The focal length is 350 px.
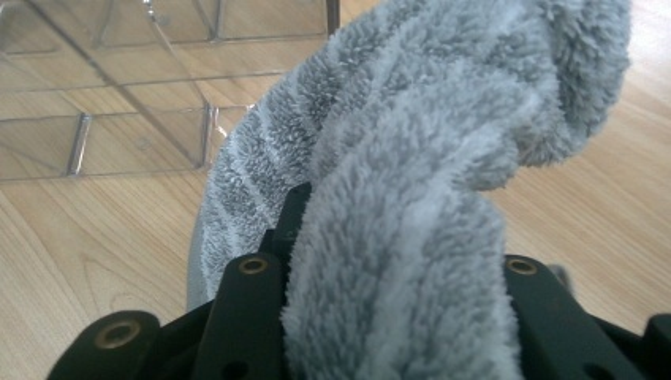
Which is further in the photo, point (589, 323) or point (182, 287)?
point (182, 287)

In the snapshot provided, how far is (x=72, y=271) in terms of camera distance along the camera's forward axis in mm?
183

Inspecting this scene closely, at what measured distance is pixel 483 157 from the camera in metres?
0.068

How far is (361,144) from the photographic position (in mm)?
76

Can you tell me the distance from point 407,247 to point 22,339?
0.212 m

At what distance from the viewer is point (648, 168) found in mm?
191

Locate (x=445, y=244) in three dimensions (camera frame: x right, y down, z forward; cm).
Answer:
(2.0, 1.0, 6.4)

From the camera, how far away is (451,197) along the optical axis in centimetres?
6.7

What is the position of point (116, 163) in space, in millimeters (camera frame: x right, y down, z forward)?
(-131, -15, 205)

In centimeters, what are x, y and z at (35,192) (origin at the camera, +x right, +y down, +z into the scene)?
(-17.6, 0.2, 20.0)

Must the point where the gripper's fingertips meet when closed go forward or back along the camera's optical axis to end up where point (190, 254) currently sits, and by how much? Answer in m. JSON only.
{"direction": "forward", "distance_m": 0.057}

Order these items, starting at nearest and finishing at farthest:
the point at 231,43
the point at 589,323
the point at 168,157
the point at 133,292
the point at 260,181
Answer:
the point at 589,323 < the point at 260,181 < the point at 133,292 < the point at 168,157 < the point at 231,43

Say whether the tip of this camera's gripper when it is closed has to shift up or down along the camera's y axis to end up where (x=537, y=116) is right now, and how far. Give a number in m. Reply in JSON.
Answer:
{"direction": "up", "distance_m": 0.021}

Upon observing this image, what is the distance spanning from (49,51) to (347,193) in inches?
10.90

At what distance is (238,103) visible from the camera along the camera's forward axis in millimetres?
216

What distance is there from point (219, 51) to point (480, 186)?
215mm

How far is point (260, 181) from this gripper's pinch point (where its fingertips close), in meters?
0.035

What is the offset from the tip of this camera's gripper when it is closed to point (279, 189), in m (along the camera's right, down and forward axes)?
(-0.027, -0.007, -0.002)

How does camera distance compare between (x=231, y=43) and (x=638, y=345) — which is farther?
(x=231, y=43)

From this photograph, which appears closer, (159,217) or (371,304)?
(371,304)

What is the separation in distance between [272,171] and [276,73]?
0.442ft

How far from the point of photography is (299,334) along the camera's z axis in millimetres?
63

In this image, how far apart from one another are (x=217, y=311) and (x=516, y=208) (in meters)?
0.173

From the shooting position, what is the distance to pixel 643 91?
209 mm

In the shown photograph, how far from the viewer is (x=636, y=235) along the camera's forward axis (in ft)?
0.587

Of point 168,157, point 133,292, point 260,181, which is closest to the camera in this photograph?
point 260,181

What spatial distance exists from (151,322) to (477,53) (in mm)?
83
